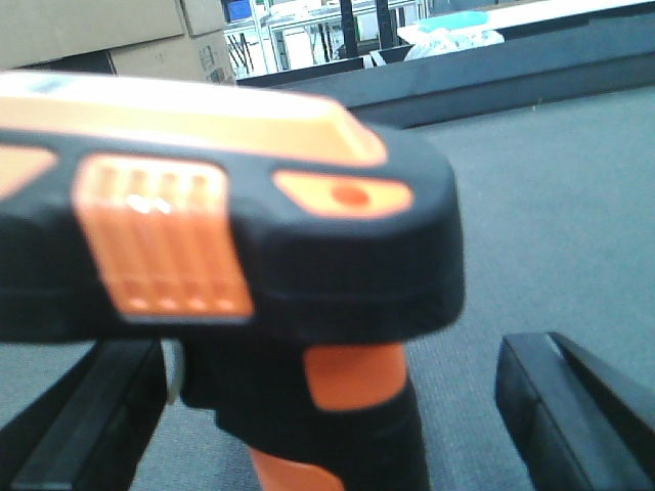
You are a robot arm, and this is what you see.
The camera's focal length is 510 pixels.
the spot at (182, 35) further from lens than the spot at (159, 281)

Yes

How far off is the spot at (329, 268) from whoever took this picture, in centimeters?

8.2 centimetres

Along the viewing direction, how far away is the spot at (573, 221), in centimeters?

38.1 centimetres

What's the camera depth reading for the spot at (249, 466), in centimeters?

23.5 centimetres

